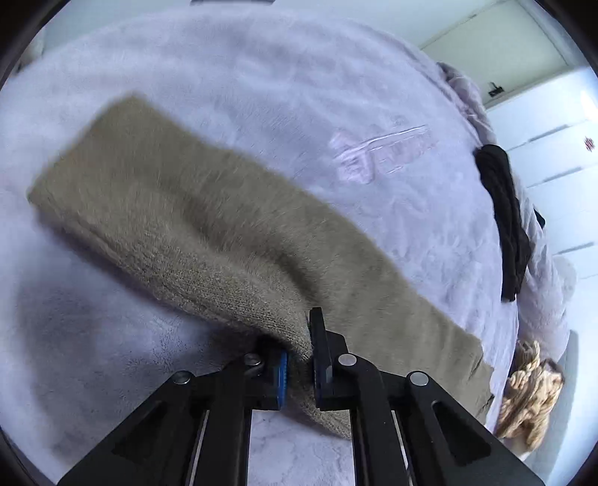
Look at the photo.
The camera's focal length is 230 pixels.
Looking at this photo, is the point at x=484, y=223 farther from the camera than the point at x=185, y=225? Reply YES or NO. YES.
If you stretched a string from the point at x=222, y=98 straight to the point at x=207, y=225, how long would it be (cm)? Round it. 8
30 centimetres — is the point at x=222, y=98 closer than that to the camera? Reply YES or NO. YES.
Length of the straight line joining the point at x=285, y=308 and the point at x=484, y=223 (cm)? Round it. 41
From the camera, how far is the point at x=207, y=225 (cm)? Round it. 10
